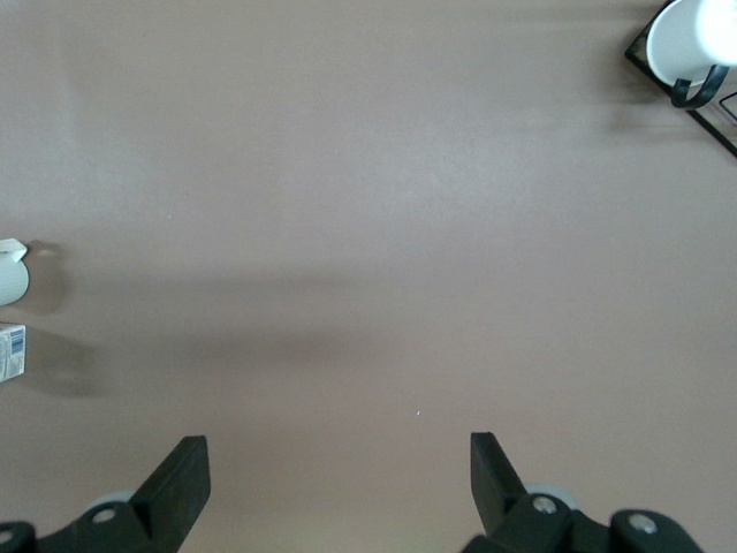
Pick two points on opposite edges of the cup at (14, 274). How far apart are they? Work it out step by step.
Actual size: about 8.8 cm
Edges: (14, 239), (14, 302)
Size in the image = 302 - 239 = 63 px
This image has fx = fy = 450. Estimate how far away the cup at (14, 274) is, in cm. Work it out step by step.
Distance from the camera = focal length * actual size / size in the image = 450 * 8.8 / 63 = 62.9 cm
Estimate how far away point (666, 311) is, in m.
0.62
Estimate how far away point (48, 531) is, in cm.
67.7
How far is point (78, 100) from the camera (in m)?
0.59
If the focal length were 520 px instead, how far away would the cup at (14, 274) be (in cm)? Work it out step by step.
Distance from the camera = focal length * actual size / size in the image = 520 * 8.8 / 63 = 72.6 cm
